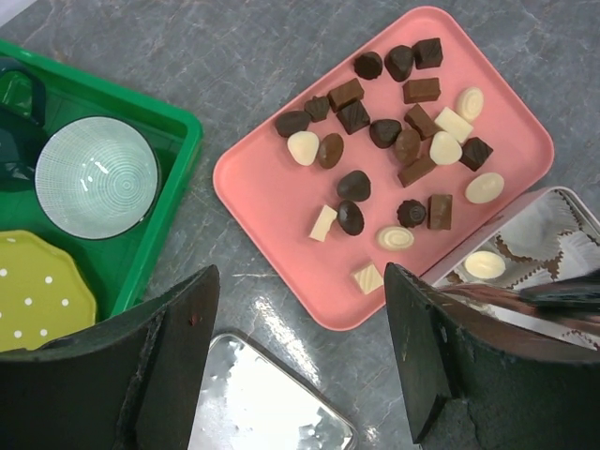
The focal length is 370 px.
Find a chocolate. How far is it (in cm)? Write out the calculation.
Pixel: (384, 130)
Opposite edges: (369, 133), (398, 133)
Size in the image = 398 − 369 = 29 px
Physical size ≈ 2.9 cm
Depth = focal length × physical size / size in the image = 370 × 2.9 / 29 = 37.0 cm
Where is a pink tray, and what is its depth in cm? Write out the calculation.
Pixel: (276, 196)
Opposite edges: (267, 259), (498, 73)
Size in the image = √((498 − 267)² + (259 − 73)²) = 297 px
Physical size ≈ 30.8 cm
Depth = focal length × physical size / size in the image = 370 × 30.8 / 297 = 38.4 cm
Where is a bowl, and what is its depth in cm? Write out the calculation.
Pixel: (97, 171)
Opposite edges: (53, 221), (140, 135)
Size in the image = √((140 − 53)² + (221 − 135)²) = 122 px
Physical size ≈ 10.9 cm
Depth = focal length × physical size / size in the image = 370 × 10.9 / 122 = 33.1 cm
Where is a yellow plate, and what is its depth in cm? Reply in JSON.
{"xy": [47, 300], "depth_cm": 36.9}
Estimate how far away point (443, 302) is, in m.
0.100
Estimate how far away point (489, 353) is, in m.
0.065
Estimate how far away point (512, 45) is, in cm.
39.2
